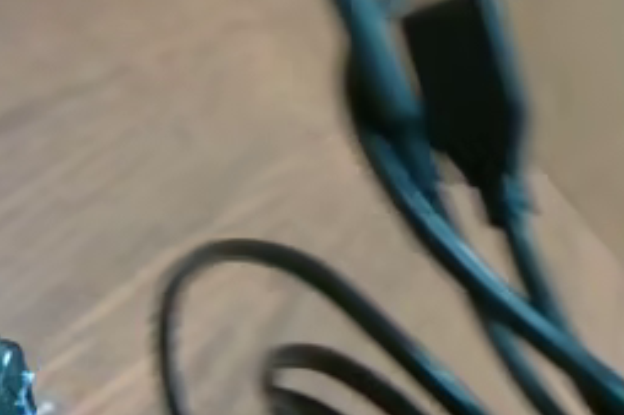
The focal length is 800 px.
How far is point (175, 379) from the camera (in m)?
0.416
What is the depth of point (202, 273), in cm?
48.0
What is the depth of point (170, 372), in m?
0.417
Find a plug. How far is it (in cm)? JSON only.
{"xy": [455, 30], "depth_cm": 12.5}
